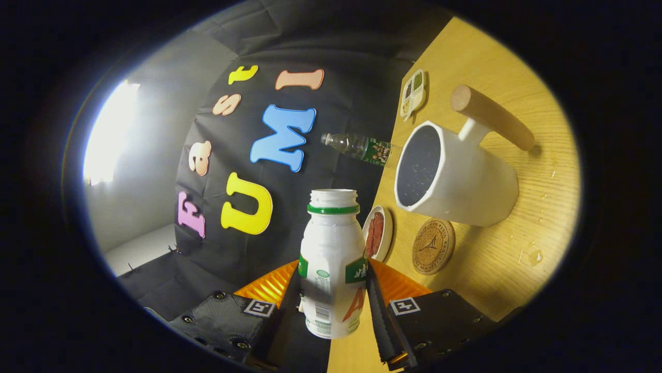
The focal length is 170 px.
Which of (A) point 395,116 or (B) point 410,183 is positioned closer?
(B) point 410,183

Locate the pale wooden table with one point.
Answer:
(517, 249)

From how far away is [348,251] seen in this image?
10.1 cm

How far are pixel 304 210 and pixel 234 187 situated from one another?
408 millimetres

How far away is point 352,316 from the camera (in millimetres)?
99

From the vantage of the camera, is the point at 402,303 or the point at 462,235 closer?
the point at 402,303

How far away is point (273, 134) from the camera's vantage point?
745 millimetres

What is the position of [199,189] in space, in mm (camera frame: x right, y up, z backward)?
(-834, 26, -786)

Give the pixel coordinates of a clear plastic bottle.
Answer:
(357, 146)

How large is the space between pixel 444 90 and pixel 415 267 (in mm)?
347

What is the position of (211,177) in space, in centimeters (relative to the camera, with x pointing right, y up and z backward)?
(-71.0, 9.8, -77.6)

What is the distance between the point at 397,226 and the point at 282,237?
0.634 m

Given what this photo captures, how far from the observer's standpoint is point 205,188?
2.563ft

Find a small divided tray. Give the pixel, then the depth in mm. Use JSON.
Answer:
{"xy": [414, 93], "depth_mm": 348}

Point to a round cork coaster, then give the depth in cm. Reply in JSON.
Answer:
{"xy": [433, 245], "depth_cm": 14.5}

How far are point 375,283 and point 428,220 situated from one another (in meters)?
0.115

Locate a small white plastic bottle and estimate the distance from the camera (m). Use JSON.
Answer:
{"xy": [331, 259], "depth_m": 0.098}

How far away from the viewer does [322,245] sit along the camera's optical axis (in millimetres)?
101

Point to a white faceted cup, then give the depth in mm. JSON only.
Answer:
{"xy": [460, 181], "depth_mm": 70}

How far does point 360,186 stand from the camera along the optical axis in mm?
722

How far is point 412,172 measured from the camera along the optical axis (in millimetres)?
119

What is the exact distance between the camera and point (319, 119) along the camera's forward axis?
0.729 meters

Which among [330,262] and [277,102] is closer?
[330,262]
